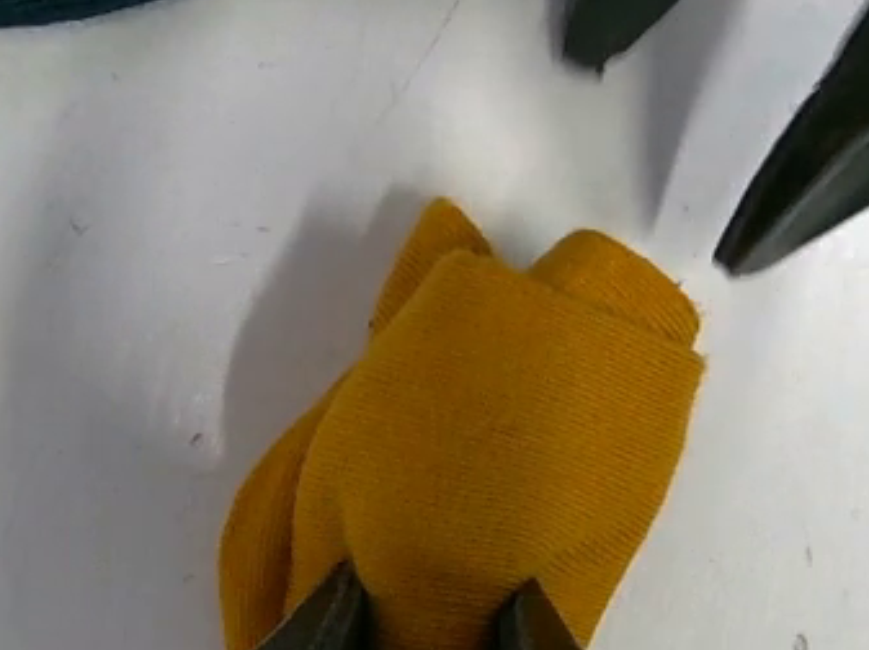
(1) How much do the fingers need to go left or right to get in line with the mustard sock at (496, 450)?
Solution: Right: 0.8 cm
(2) depth of the mustard sock
Solution: Around 13.2 cm
